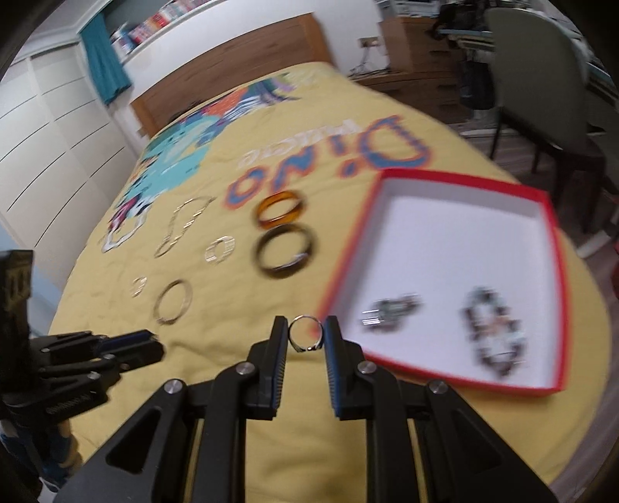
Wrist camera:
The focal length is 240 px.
In this picture, how far from the camera is the red box at (348, 254)?
Answer:
8.0in
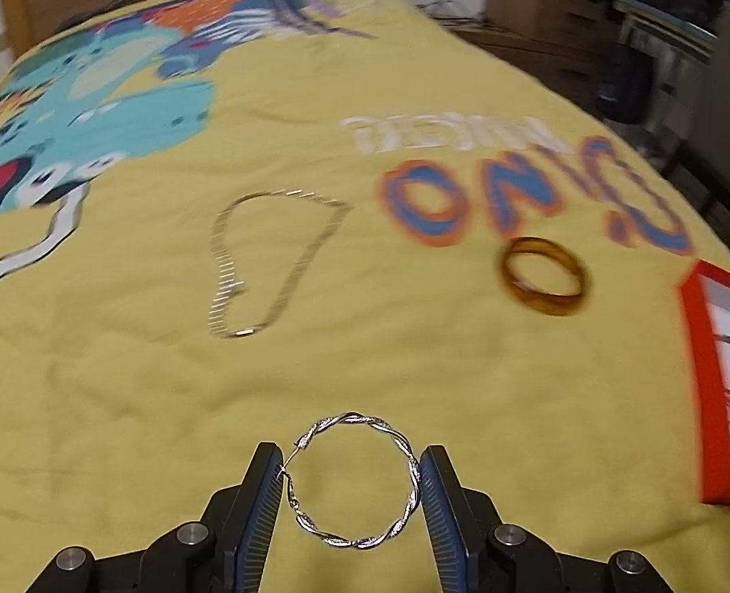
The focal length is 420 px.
In this picture, how far from the camera is the yellow bedspread at (72, 415)?
Answer:
8.0in
